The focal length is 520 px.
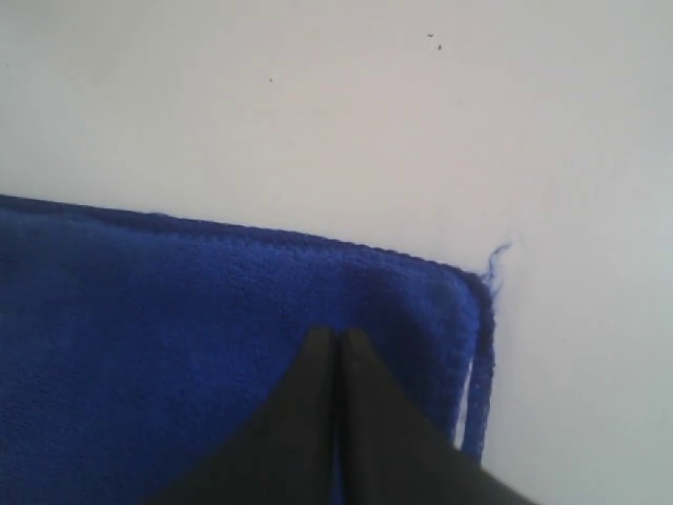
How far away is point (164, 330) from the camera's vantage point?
161mm

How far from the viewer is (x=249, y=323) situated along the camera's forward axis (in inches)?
6.20

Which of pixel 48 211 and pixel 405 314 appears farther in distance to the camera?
pixel 48 211

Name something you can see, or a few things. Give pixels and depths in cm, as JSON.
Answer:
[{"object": "towel", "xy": [159, 348], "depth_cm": 15.9}]

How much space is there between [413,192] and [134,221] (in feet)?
0.309

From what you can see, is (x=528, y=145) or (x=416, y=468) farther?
(x=528, y=145)

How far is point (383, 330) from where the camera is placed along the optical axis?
0.143 meters

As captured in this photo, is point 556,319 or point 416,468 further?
point 556,319

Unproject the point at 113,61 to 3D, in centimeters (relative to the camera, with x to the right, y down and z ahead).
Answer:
(-8.7, -6.7, 20.5)

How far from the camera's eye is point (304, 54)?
19.4cm

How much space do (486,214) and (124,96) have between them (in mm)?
140

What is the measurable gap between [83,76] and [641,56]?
0.665ft

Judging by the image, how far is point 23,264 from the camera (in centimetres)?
17.6

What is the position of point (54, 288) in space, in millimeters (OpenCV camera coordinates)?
(-92, 19, 172)

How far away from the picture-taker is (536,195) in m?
0.163

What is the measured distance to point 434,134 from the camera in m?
0.175

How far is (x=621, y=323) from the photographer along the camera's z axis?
0.146 m

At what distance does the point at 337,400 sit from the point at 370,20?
147 millimetres
